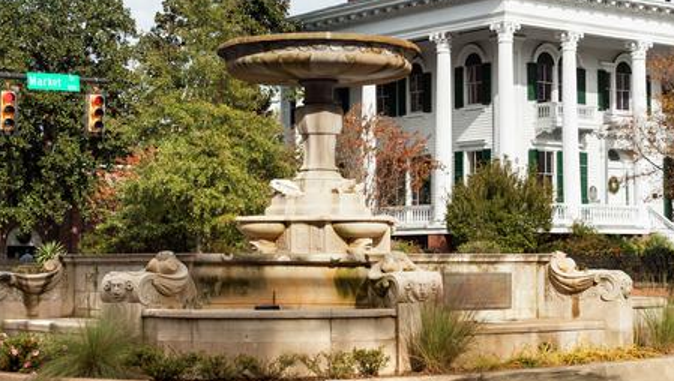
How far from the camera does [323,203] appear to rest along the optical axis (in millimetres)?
17313

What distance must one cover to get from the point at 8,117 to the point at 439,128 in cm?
2857

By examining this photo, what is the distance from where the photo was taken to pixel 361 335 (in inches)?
511

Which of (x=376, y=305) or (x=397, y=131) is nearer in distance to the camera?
(x=376, y=305)

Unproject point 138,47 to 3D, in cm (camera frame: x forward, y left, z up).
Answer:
(5383, 778, 565)

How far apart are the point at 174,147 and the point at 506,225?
35.7 feet

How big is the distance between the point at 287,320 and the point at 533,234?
31.8 metres

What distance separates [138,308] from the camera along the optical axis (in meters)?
13.6

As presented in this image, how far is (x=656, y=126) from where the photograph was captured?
48.6 m

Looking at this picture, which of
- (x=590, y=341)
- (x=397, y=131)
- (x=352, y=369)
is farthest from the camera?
(x=397, y=131)

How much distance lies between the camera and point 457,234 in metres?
45.5

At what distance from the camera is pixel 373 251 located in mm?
16368

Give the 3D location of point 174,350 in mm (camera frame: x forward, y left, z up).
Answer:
(13069, 1530, -1512)

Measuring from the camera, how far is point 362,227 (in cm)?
1705

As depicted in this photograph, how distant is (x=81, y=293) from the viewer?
18.5 metres

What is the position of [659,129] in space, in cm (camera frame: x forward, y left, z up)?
(4830, -1165, 218)

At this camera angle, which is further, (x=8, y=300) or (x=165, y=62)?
(x=165, y=62)

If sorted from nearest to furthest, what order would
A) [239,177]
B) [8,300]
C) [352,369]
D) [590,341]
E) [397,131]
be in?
[352,369] < [590,341] < [8,300] < [239,177] < [397,131]

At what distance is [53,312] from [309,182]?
3.91m

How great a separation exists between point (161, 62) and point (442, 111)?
11.7 metres

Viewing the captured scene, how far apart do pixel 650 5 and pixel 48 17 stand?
24461 millimetres

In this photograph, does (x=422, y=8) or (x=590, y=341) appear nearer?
(x=590, y=341)

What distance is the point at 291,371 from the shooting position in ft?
41.3
